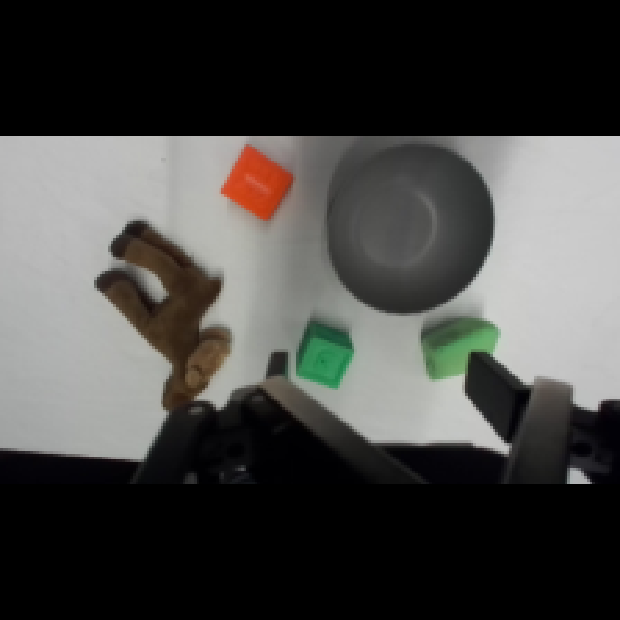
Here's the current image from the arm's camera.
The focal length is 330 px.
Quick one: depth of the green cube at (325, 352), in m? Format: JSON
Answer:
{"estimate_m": 0.405}
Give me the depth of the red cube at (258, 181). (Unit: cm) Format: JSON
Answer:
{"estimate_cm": 34.4}
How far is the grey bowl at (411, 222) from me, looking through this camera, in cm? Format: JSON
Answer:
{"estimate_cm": 40.4}
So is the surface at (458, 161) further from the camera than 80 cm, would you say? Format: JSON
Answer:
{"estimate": false}
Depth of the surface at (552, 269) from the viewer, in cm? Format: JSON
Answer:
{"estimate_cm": 43.3}
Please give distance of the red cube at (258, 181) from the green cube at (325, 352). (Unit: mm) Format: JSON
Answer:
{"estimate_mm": 206}
